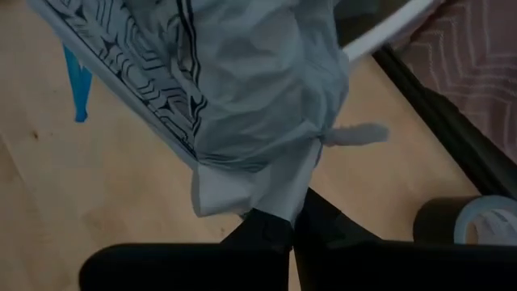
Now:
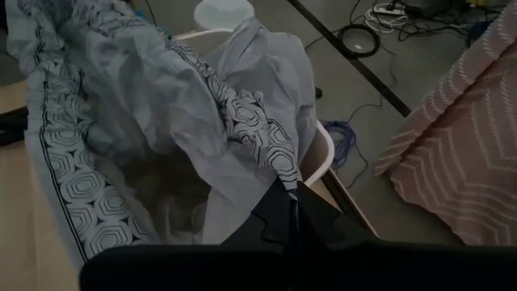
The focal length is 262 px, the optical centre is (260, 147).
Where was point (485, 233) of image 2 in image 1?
[495, 108]
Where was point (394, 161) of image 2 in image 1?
[405, 42]
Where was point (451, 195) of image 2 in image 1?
[466, 71]
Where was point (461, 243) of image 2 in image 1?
[468, 125]
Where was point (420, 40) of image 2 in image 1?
out of view
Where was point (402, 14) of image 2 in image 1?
out of view
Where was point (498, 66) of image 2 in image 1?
out of view
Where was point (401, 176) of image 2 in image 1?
[412, 58]
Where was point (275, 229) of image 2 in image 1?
on the gripper
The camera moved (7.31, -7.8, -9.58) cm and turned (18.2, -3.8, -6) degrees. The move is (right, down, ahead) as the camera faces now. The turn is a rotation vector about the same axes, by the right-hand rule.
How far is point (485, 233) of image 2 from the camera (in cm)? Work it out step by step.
In image 1: (495, 108)
Lens distortion: small
With the camera's turn undone = (495, 108) rotated by (-18.2, 3.8, 6) degrees = (532, 220)
Disparity in x = 532 - 485 = 47 px
Pixels from centre = 532 - 260 = 272 px
Depth = (focal length · move right - pixels from centre · move ahead) / disparity = (262 · 7.31 - 272 · (-9.58)) / 47 = (1915.22 - (-2605.76)) / 47 = 4520.98 / 47 = 96.2 cm
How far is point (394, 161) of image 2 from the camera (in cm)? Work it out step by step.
In image 1: (405, 42)
Lens distortion: small
With the camera's turn undone = (405, 42) rotated by (-18.2, 3.8, 6) degrees = (424, 144)
Disparity in x = 424 - 394 = 30 px
Pixels from centre = 424 - 260 = 164 px
Depth = (focal length · move right - pixels from centre · move ahead) / disparity = (262 · 7.31 - 164 · (-9.58)) / 30 = (1915.22 - (-1571.12)) / 30 = 3486.34 / 30 = 116.2 cm
